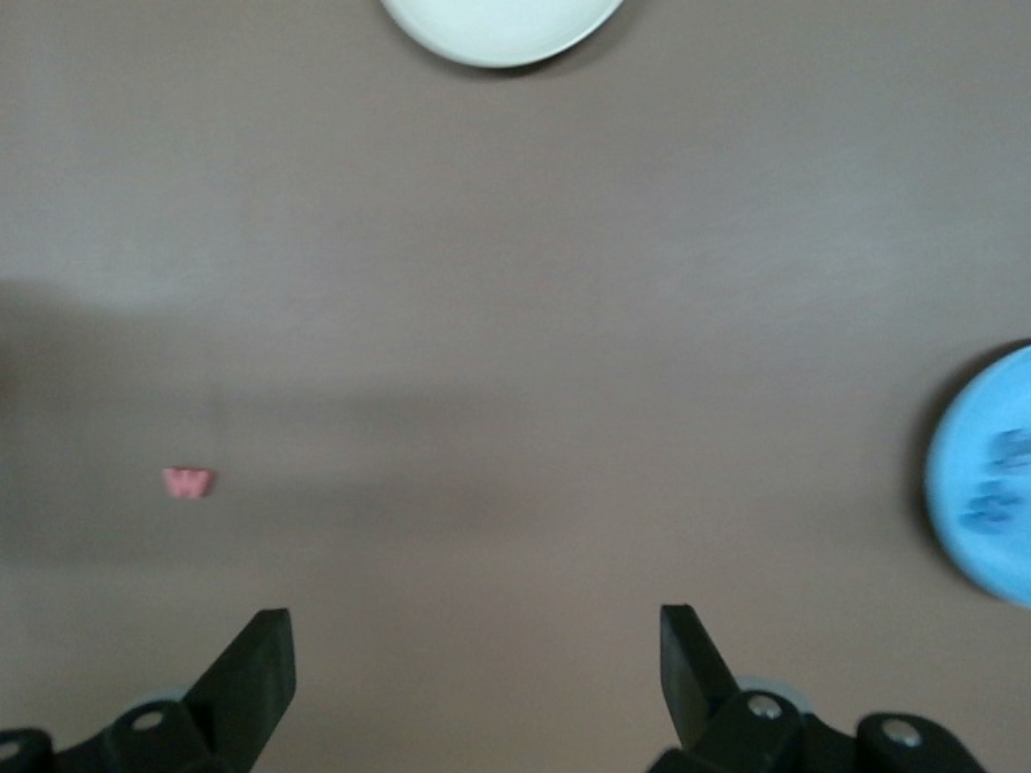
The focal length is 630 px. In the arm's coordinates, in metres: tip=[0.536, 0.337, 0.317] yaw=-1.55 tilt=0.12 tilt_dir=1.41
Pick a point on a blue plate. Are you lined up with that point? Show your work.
Blue plate: pixel (978, 459)
Going straight down, the gripper lands at: (552, 428)
Error right in the picture ≈ 0.306 m
Error up in the picture ≈ -0.022 m
Picture right, in the arm's axes = (cos(yaw), sin(yaw)) = (cos(-1.55), sin(-1.55)) = (0.021, -1.000)
Picture up, in the arm's axes = (-sin(yaw), cos(yaw)) = (1.000, 0.021)
Move = error right × picture right + error up × picture up = 0.306 × (0.021, -1.000) + (-0.022) × (1.000, 0.021) = (-0.016, -0.306) m
Target = tip + move = (0.536, 0.337) + (-0.016, -0.306) = (0.520, 0.031) m
Distance to move = √((-0.016)² + (-0.306)²) = 0.306 m
Lined up (within 0.02 m)? 0.306 ≥ 0.02, so no
